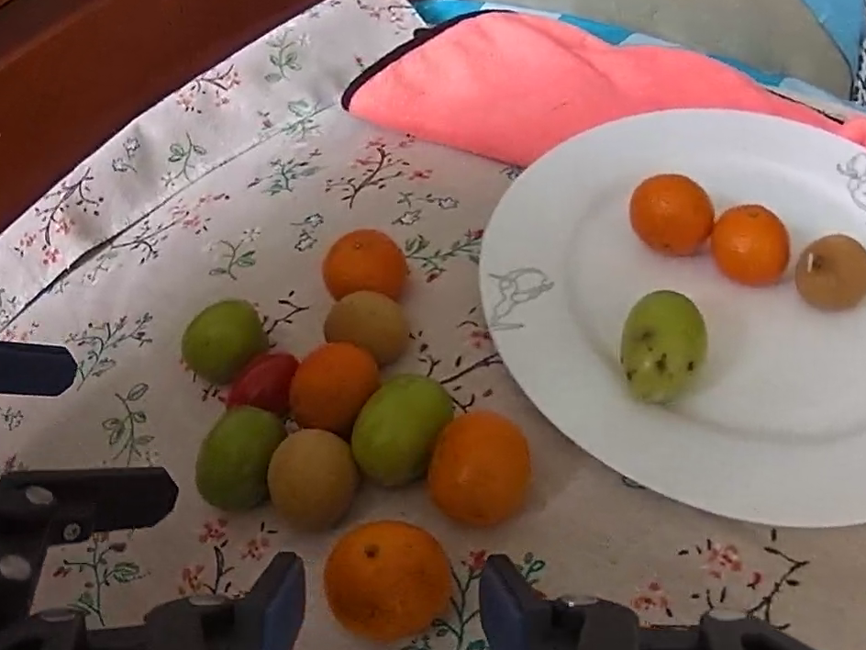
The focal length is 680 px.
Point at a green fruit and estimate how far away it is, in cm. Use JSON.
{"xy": [399, 423], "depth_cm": 20.2}
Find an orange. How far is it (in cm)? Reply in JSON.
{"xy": [389, 577], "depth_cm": 14.8}
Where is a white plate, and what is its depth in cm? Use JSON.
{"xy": [812, 419], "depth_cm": 18.5}
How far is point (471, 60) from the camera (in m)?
0.318
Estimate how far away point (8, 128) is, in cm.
32.9
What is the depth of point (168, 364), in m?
0.276
